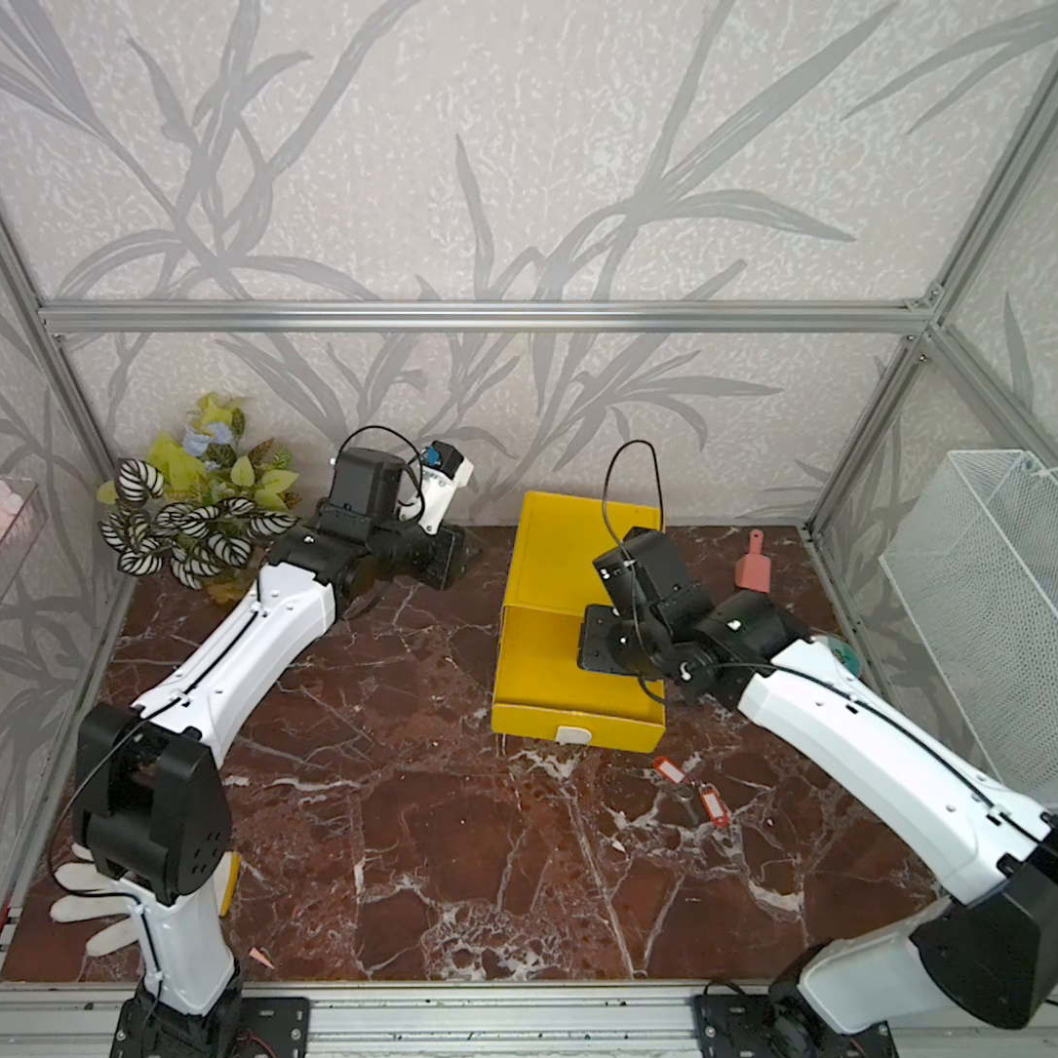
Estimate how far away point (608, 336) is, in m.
1.02
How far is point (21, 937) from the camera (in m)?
0.82
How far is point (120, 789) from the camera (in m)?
0.51
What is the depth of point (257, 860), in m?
0.87
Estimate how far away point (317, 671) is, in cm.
105.1
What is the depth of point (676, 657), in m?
0.55
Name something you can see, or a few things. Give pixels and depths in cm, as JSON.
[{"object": "aluminium frame crossbar", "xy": [58, 320], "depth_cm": 95.2}, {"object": "pink plastic scoop", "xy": [753, 570], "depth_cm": 115.1}]
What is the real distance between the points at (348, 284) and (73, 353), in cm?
40.7
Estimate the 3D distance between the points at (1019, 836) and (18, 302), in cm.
113.5
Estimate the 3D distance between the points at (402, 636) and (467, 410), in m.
0.36
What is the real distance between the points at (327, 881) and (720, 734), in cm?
55.3
